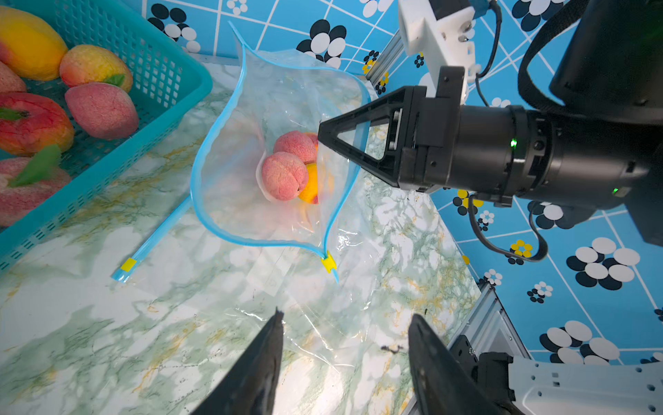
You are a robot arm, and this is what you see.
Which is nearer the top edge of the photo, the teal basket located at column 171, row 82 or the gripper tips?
The teal basket located at column 171, row 82 is nearer the top of the photo than the gripper tips.
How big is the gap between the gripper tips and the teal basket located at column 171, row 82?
Something like 41.5 cm.
